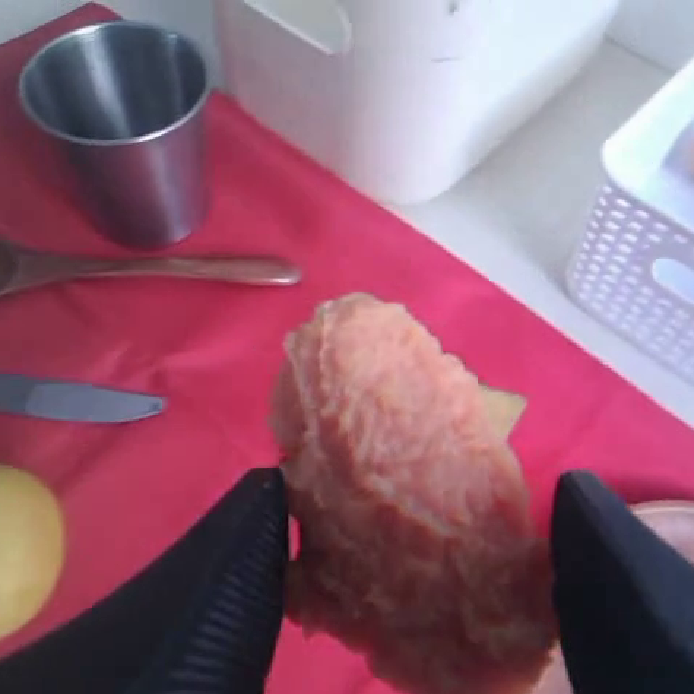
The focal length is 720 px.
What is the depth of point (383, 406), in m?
0.110
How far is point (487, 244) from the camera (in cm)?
38.3
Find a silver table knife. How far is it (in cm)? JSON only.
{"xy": [5, 393], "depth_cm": 30.6}
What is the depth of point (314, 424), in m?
0.111
